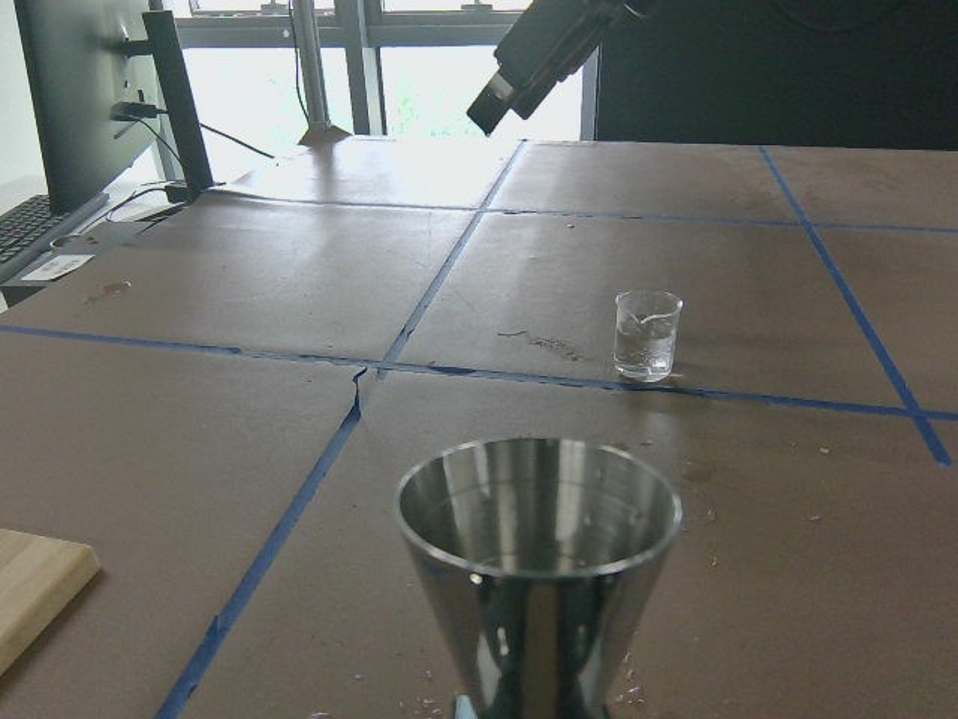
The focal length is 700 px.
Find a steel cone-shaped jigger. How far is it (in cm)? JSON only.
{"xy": [527, 625], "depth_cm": 17.0}
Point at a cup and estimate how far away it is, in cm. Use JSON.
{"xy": [647, 313], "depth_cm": 55.2}
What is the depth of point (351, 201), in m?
0.95
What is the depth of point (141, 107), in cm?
102.5
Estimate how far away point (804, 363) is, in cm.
56.2
